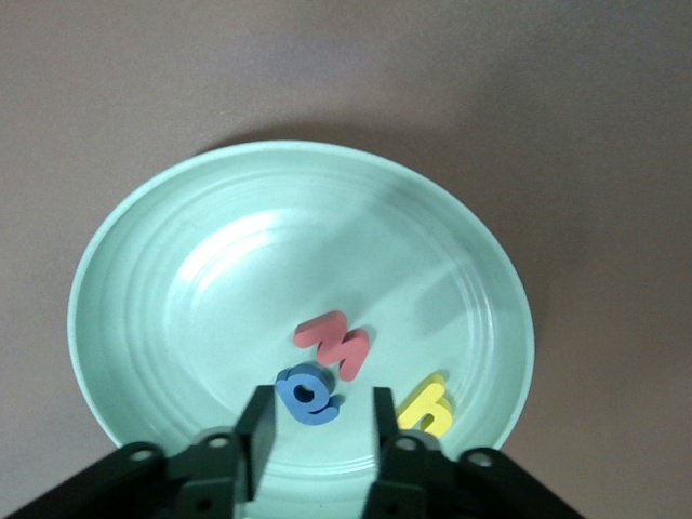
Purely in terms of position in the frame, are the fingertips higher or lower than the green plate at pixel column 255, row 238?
lower
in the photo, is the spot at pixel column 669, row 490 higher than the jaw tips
no
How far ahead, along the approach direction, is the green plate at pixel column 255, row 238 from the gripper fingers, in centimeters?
2.4 cm
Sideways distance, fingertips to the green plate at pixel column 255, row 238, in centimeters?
left by 3.0 cm
